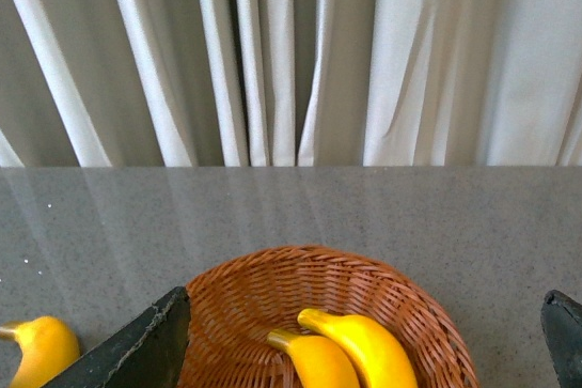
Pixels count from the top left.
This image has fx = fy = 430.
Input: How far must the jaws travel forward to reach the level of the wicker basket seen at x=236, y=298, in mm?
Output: It's 199 mm.
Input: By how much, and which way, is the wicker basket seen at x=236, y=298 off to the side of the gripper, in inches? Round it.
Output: Around 4 in to the left.
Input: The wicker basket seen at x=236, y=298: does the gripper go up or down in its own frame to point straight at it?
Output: Move down.
